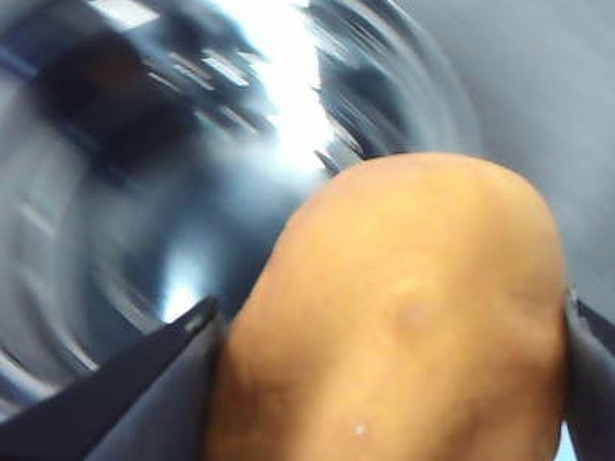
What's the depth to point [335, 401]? Looking through the camera, point [335, 401] is about 3.8 inches away.
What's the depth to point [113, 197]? Looking through the camera, point [113, 197] is about 15.9 inches away.
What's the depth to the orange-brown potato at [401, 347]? Looking through the camera, the orange-brown potato at [401, 347] is about 3.8 inches away.
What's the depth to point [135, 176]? Looking through the camera, point [135, 176] is about 16.1 inches away.
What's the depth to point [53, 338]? Looking through the camera, point [53, 338] is about 13.3 inches away.
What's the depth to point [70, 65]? Looking through the camera, point [70, 65] is about 13.9 inches away.
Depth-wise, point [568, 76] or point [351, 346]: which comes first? Of point [568, 76] and point [351, 346], the one in front from the camera's view is point [351, 346].
